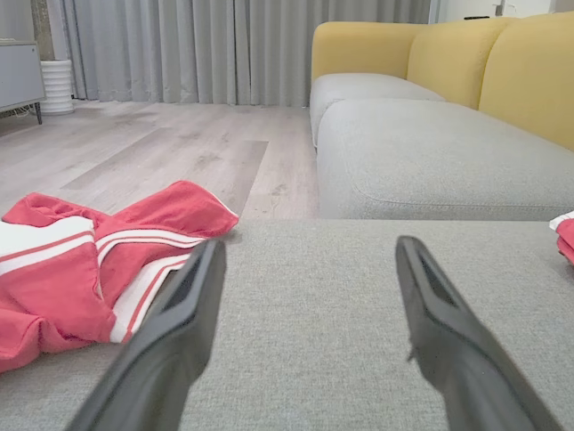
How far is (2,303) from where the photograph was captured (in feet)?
0.96

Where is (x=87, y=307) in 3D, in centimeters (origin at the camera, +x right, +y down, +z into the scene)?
(-12.2, 5.6, 27.1)

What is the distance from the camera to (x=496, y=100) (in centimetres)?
150.3

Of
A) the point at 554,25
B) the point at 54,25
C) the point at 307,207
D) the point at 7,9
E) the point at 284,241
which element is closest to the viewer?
the point at 284,241

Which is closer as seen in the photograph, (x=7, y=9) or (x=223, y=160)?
(x=223, y=160)

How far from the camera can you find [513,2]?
2.03 metres

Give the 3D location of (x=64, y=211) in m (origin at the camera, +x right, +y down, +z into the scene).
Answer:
(-0.211, -0.004, 0.422)

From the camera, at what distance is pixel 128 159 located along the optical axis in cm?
207.4

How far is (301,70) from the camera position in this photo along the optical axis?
3655 millimetres

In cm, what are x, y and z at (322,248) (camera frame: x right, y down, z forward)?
(3.4, 3.2, 41.7)

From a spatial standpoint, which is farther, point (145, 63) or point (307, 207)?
point (145, 63)

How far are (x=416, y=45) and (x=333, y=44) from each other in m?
0.53

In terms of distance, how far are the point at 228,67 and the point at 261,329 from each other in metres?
3.63

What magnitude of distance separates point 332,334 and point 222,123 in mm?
2790

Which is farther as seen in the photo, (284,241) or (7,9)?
(7,9)

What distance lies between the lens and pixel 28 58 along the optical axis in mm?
2590

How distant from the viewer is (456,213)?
2.221 ft

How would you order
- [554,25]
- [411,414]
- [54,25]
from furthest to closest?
1. [54,25]
2. [554,25]
3. [411,414]

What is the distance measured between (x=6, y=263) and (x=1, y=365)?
0.07 metres

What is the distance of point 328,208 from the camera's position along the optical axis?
0.90 m

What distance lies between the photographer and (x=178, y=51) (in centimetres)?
362.3

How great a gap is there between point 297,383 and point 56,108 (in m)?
3.32

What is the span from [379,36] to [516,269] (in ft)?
8.74
